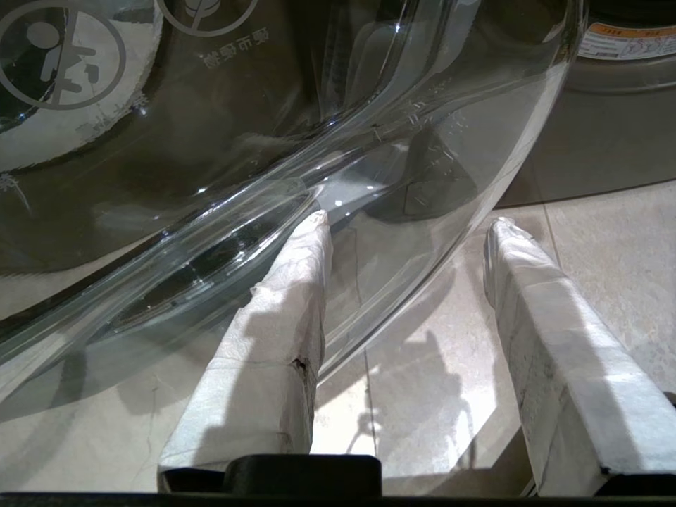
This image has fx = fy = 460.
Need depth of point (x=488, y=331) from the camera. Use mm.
724 millimetres.

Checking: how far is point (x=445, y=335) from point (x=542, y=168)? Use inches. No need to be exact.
12 inches.

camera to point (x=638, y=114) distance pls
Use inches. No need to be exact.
22 inches.

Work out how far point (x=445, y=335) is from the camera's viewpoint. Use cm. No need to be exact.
74 centimetres.

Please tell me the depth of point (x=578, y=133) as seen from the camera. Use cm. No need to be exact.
58 centimetres.

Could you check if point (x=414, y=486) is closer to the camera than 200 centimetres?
Yes.

